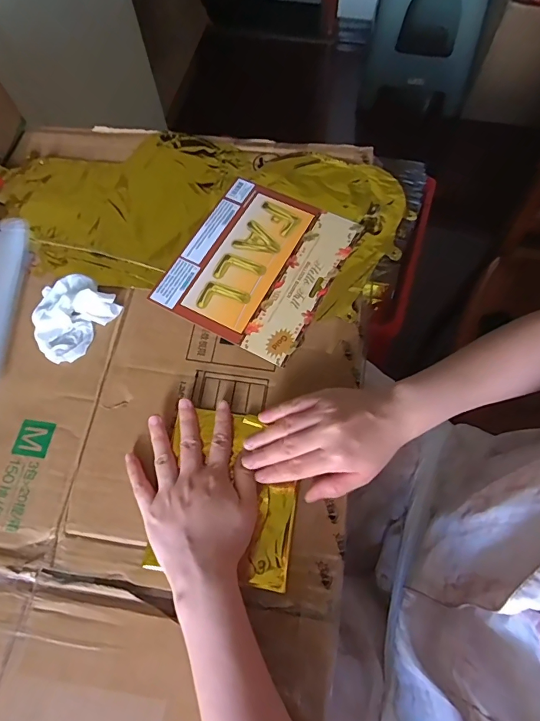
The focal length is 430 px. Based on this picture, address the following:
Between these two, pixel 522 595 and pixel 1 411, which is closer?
pixel 522 595

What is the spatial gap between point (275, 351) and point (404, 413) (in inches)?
5.39

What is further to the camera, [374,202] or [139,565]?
[374,202]

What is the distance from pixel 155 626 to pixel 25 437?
0.684ft

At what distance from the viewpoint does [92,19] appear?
3.778 ft

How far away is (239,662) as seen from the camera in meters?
0.293

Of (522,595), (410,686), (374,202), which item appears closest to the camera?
(522,595)

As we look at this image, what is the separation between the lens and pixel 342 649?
0.465 metres

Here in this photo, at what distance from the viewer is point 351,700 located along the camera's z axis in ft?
1.440

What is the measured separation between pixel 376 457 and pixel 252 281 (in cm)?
22.1

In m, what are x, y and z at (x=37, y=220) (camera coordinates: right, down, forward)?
(-0.277, -0.166, 0.517)

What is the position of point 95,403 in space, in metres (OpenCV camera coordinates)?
(-0.169, 0.042, 0.421)

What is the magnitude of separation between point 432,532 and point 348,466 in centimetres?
13.2

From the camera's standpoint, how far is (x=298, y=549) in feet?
1.216

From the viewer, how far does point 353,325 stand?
45.2 cm

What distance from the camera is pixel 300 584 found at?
361 millimetres

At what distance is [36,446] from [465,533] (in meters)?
0.394

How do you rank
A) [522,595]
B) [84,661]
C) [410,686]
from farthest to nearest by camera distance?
[410,686] > [84,661] > [522,595]

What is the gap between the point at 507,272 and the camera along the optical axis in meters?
0.969

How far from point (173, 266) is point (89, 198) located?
0.156 meters

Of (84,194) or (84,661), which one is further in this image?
(84,194)

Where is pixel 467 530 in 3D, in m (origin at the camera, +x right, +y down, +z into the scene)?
(0.169, 0.145, 0.372)

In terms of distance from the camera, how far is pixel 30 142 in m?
0.566
